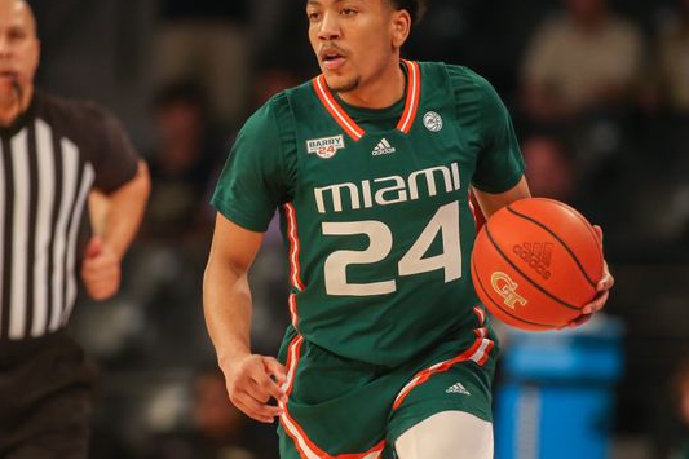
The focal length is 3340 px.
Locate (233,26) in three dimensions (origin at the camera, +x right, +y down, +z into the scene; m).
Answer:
(-0.83, -1.52, 25.02)

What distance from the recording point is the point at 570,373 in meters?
17.9

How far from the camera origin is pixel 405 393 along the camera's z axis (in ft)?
32.1

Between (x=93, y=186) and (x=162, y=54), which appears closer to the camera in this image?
(x=93, y=186)

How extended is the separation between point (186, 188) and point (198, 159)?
39cm

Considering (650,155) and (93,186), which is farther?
(650,155)

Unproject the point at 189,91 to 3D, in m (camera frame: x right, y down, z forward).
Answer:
(-1.08, -0.96, 23.22)

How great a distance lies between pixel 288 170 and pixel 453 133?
1.78ft

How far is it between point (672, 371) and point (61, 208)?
869 cm

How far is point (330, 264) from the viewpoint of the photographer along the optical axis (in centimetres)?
988

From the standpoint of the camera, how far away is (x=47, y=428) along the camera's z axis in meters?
11.3

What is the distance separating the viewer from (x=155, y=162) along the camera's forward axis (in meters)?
23.5

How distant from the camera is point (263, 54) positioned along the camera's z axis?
27.0 m

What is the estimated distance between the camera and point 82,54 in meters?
27.2

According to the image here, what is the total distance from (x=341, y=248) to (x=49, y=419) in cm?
189

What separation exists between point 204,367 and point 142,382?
98 centimetres

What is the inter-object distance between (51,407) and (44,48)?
1547cm

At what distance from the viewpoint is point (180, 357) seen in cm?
2226

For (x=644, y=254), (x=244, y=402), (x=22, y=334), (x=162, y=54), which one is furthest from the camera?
(x=162, y=54)

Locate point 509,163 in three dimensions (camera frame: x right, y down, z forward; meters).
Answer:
(0.51, -0.20, 10.35)

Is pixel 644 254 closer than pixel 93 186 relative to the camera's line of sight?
No

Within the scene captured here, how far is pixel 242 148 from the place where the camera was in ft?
32.2

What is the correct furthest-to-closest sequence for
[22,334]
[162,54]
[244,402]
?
[162,54] > [22,334] > [244,402]
